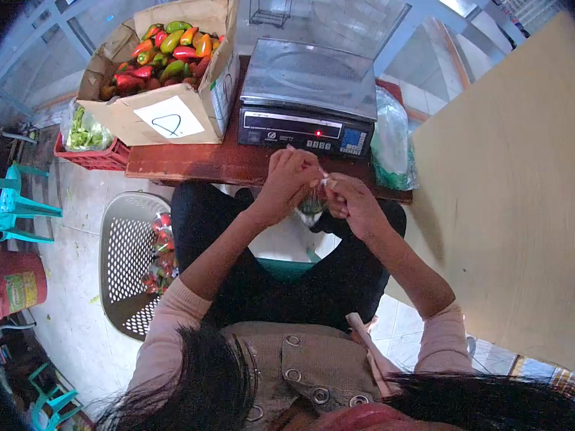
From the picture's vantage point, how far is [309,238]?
0.963m

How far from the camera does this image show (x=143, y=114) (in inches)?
13.10

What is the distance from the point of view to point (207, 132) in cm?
46.7

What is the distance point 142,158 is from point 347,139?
0.574 meters

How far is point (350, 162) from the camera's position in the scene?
1.844 ft

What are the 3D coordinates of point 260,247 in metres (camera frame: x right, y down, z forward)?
(-0.118, 0.141, 0.958)

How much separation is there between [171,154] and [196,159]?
0.082 meters

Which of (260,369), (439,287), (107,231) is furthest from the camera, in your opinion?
(107,231)

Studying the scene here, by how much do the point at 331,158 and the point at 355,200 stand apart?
0.268m

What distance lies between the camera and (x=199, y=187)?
53.2cm

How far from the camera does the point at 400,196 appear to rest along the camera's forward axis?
0.587 m

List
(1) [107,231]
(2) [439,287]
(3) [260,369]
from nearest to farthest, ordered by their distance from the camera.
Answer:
1. (3) [260,369]
2. (2) [439,287]
3. (1) [107,231]

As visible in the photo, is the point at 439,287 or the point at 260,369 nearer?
the point at 260,369

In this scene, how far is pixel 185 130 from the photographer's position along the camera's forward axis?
439 mm

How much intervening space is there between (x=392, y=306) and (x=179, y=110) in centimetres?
119.7

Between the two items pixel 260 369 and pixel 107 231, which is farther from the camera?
pixel 107 231

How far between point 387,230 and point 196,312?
0.334 metres

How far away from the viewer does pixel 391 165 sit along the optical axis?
22.53 inches

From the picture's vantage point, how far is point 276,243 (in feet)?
3.139

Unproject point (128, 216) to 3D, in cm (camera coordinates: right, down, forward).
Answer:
(-56.3, 0.6, 63.5)

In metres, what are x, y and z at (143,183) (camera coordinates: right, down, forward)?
(-0.696, -0.150, 0.896)

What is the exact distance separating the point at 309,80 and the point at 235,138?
0.249m
